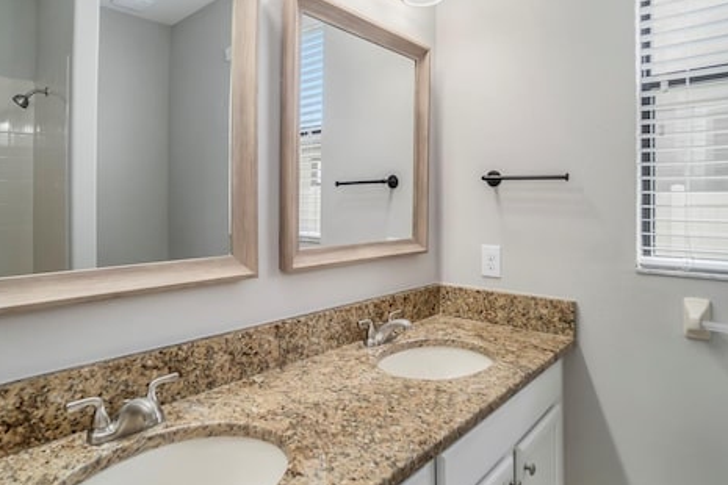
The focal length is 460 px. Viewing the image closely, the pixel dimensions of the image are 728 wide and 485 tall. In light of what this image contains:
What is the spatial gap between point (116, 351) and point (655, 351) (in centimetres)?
147

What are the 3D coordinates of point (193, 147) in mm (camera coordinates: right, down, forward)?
(-409, -228, 1076)

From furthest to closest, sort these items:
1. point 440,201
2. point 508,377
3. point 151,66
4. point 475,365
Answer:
point 440,201
point 475,365
point 508,377
point 151,66

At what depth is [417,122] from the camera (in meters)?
1.70

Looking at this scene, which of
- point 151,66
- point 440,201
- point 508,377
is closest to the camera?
point 151,66

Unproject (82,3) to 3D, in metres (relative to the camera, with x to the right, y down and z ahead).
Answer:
(-0.57, -0.48, 0.89)

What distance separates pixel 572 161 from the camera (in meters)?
1.52

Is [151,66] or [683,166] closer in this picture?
[151,66]

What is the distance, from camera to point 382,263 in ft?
5.19

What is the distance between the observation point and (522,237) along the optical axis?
164cm

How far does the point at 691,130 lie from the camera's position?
1327 mm

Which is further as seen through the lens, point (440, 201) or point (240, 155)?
point (440, 201)

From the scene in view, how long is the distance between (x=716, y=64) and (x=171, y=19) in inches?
57.6

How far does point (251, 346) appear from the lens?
45.4 inches

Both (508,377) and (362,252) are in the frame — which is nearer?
(508,377)

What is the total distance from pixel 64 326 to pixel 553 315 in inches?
55.5

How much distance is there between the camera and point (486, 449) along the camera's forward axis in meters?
1.07

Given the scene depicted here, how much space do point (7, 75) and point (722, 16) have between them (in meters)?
1.74

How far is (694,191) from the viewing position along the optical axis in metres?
1.33

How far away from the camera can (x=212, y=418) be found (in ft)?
3.02

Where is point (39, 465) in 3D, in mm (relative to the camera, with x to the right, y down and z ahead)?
(-532, 365, 754)

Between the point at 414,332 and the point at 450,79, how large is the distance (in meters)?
0.99

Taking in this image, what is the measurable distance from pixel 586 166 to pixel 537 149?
0.17 m
